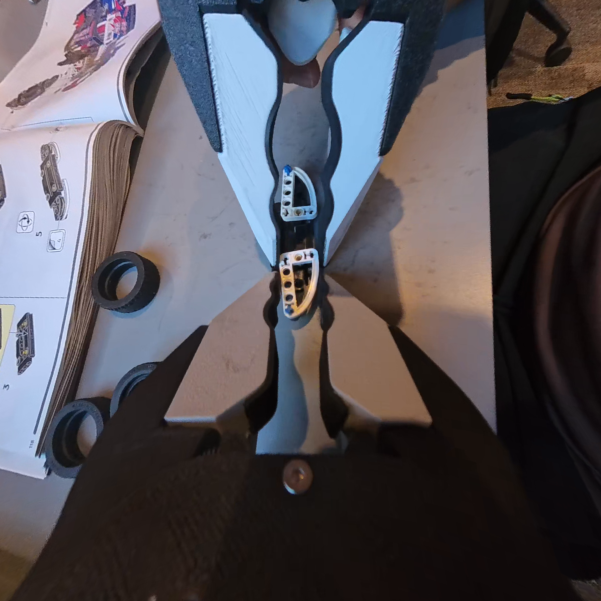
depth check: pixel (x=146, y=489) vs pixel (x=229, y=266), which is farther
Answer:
pixel (x=229, y=266)
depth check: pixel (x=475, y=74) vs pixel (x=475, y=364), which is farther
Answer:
pixel (x=475, y=74)
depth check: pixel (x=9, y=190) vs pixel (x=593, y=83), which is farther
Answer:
pixel (x=593, y=83)
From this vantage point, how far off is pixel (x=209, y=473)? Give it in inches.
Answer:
2.0 inches
